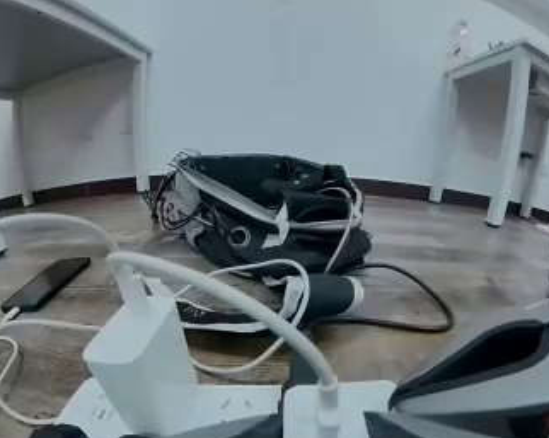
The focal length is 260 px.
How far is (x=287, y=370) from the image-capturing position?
7.31 inches

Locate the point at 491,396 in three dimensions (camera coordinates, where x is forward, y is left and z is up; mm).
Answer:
(63, -87, -67)

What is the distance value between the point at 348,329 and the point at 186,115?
141.3cm

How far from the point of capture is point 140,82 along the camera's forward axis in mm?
1284

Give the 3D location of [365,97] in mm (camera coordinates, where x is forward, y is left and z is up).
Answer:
(1295, -444, 650)

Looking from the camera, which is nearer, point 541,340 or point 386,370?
point 541,340

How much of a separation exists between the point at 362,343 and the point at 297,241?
0.157m

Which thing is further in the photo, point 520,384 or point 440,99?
point 440,99

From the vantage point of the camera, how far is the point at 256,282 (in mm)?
352

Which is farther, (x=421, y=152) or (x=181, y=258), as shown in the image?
(x=421, y=152)

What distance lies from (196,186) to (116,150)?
1.282 meters

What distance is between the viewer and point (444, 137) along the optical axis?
4.195 feet

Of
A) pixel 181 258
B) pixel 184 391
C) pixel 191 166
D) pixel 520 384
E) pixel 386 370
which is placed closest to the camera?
pixel 520 384

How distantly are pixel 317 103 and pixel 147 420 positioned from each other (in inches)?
56.31

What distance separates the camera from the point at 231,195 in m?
0.369

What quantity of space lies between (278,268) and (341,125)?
1.200 metres

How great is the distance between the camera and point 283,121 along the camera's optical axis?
1.351 meters

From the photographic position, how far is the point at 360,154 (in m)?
1.362

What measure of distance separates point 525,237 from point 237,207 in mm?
1053

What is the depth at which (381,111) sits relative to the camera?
4.280 feet

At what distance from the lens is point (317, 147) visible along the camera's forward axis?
1369mm

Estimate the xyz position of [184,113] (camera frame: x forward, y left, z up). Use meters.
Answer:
(1.366, 0.465, 0.557)

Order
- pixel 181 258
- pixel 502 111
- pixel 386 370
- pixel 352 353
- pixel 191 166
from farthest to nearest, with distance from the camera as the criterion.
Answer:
pixel 502 111 → pixel 191 166 → pixel 181 258 → pixel 352 353 → pixel 386 370
